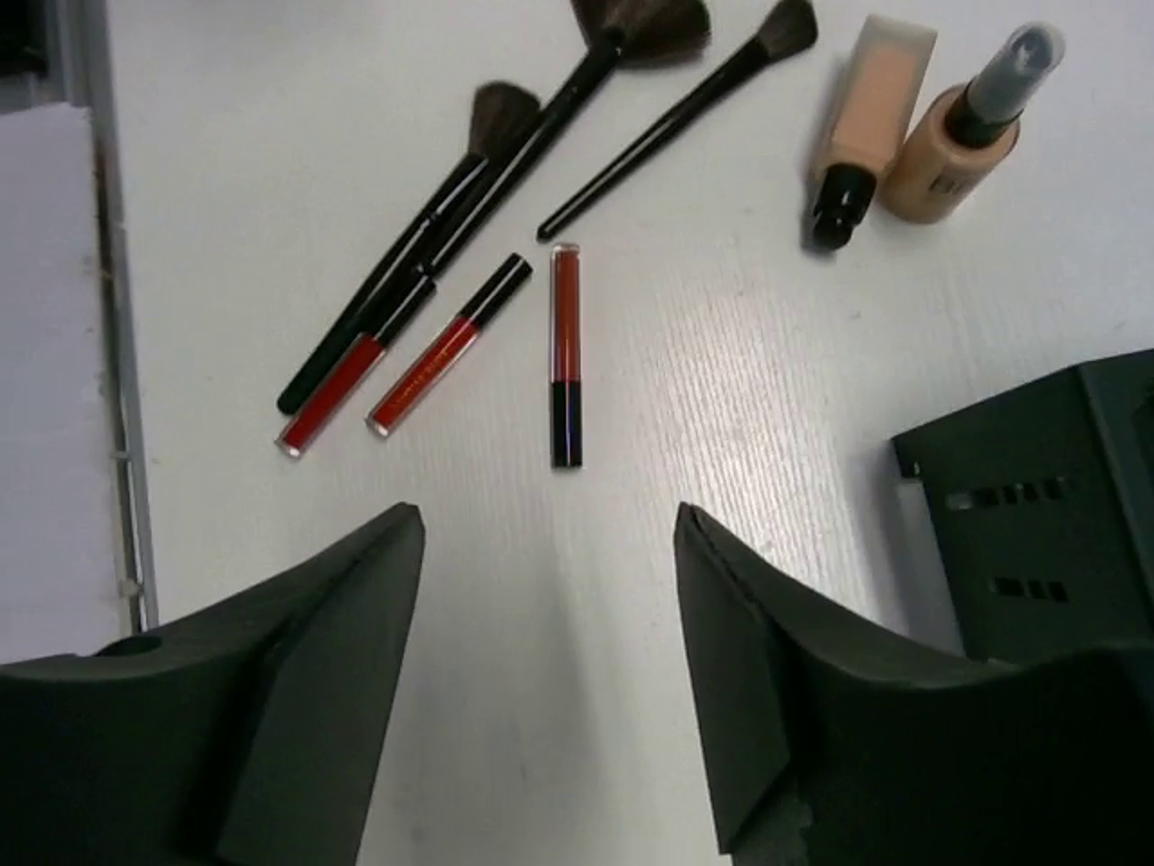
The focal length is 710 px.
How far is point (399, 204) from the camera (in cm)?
34.3
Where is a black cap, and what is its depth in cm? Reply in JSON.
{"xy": [848, 188], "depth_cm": 30.4}
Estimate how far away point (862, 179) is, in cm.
30.4
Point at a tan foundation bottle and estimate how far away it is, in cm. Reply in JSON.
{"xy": [970, 127], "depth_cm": 26.7}
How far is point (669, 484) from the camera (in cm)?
31.4
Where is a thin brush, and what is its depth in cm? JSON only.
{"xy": [787, 31], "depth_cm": 33.5}
